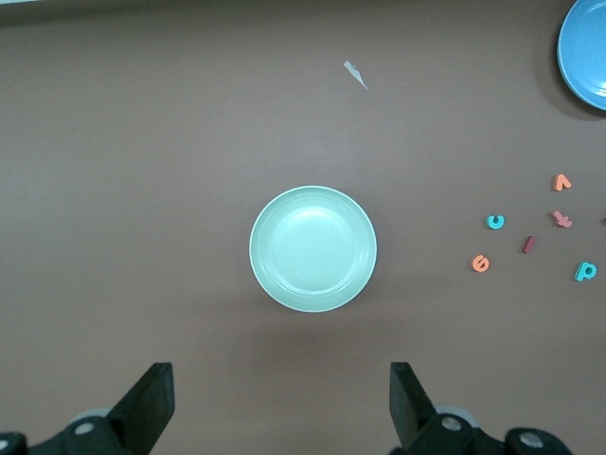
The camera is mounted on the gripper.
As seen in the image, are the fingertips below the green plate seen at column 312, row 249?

yes

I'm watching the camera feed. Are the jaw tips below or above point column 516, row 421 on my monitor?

above

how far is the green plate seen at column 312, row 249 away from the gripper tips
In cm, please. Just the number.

42.2

